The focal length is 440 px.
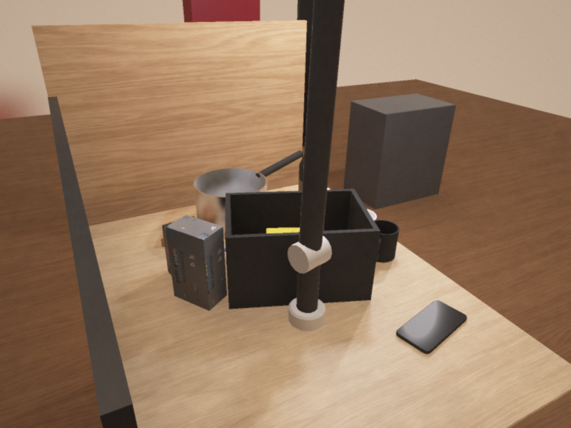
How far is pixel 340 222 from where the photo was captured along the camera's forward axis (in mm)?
1050

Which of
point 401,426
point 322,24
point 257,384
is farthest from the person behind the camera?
point 257,384

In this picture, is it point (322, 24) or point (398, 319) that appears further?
point (398, 319)

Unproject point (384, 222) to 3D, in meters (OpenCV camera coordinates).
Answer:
(0.246, 0.022, 1.081)

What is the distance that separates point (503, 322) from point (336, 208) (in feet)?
1.38

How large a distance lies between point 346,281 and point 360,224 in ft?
0.44

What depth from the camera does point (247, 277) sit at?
86.2cm

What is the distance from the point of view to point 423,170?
9.298 ft

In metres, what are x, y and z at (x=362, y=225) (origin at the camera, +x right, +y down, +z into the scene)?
(0.165, 0.024, 0.927)

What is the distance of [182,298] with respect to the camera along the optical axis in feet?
3.00

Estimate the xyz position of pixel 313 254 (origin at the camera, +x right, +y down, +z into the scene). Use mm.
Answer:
(50, 71, 765)

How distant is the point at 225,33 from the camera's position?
4.059ft

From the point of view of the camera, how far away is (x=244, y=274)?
857mm

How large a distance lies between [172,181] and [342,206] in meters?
0.59

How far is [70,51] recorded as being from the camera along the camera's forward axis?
42.54 inches

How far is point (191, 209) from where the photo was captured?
1.29m

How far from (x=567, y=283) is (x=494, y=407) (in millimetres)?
1758

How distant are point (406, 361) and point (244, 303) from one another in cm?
33.1

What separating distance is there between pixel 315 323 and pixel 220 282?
21.2 centimetres

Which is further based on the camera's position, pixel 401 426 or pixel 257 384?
pixel 257 384

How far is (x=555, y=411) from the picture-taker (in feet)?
4.82

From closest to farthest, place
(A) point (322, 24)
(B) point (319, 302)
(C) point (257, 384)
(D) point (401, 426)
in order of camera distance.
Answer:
(A) point (322, 24)
(D) point (401, 426)
(C) point (257, 384)
(B) point (319, 302)
